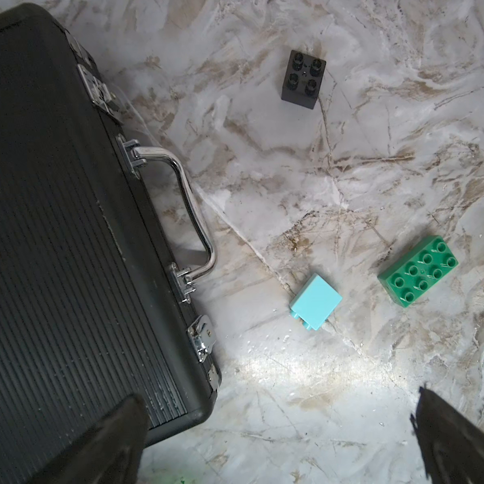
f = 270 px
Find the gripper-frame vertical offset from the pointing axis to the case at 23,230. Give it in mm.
16mm up
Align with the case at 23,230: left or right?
left
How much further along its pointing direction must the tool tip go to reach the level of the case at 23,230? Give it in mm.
around 111mm
